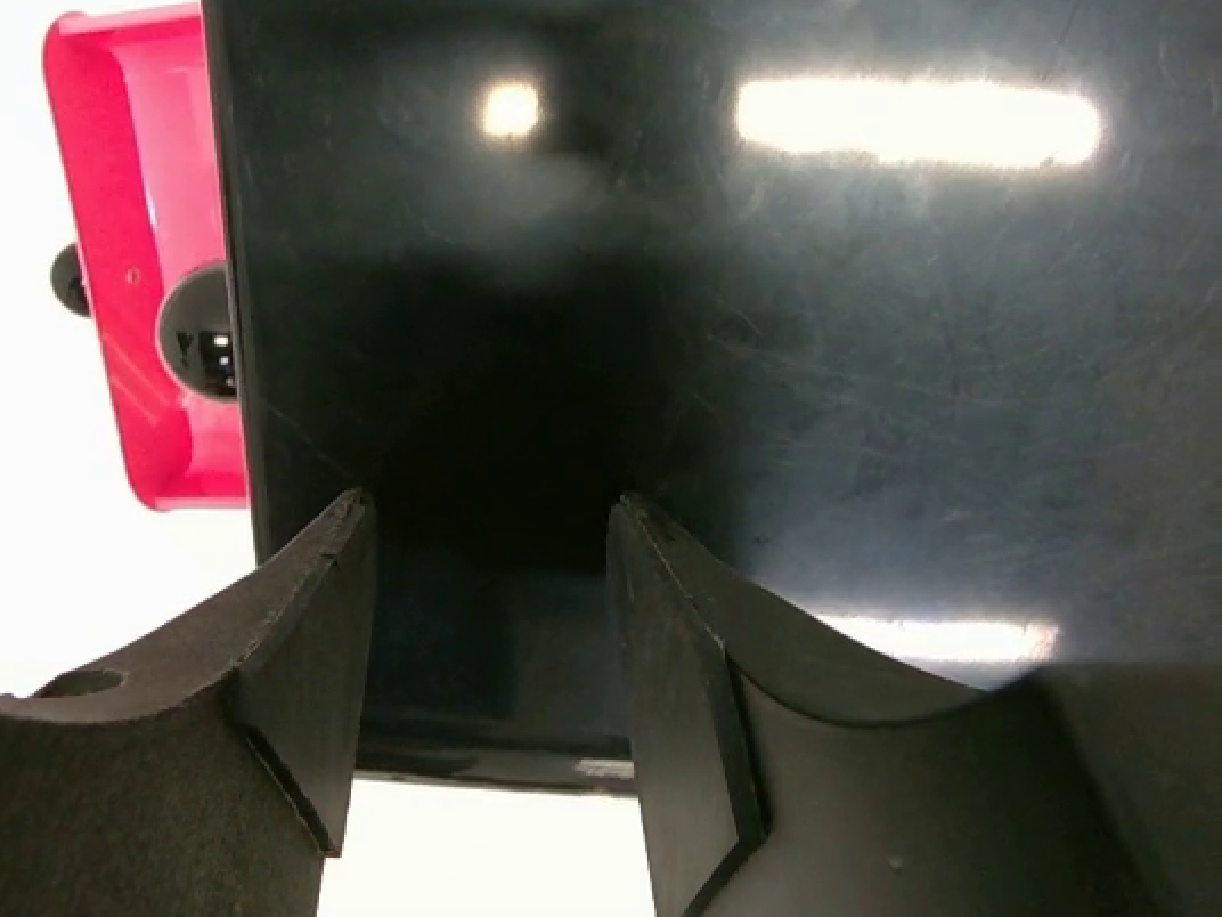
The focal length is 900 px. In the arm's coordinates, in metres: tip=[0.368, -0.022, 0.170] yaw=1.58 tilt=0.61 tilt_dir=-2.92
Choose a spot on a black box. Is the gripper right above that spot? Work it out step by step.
Black box: at (721, 325)
Going straight down, the gripper lands at: (495, 501)
Error right in the picture ≈ 0.035 m
Error up in the picture ≈ 0.032 m
Picture right, in the arm's axes = (cos(yaw), sin(yaw)) = (cos(1.58), sin(1.58)) = (-0.009, 1.000)
Picture up, in the arm's axes = (-sin(yaw), cos(yaw)) = (-1.000, -0.009)
Move = error right * picture right + error up * picture up = 0.035 * (-0.009, 1.000) + 0.032 * (-1.000, -0.009) = (-0.032, 0.035) m
Goal = tip + move = (0.368, -0.022) + (-0.032, 0.035) = (0.336, 0.013) m
Distance to move = sqrt((-0.032)^2 + 0.035^2) = 0.047 m
Lined up (within 0.02 m)? 0.047 >= 0.02, so no
